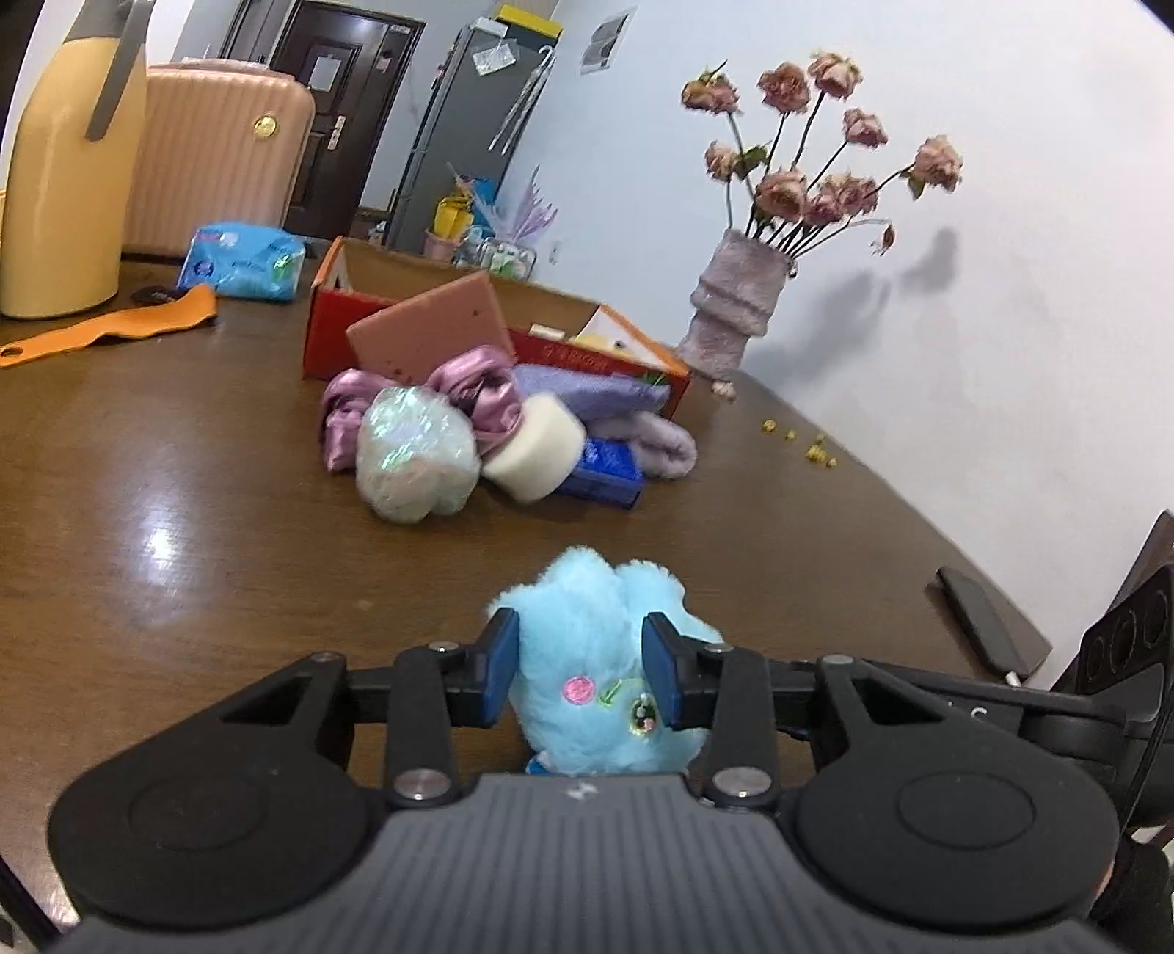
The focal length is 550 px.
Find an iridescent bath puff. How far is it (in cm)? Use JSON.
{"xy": [415, 463], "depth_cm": 25.8}
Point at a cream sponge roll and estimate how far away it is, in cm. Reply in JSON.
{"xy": [533, 456], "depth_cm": 30.4}
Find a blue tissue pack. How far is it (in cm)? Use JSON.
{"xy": [242, 261], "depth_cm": 43.0}
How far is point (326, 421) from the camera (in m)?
0.283
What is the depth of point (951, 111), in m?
0.617
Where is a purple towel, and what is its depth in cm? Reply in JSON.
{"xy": [588, 390], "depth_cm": 36.5}
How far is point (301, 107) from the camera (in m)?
0.443
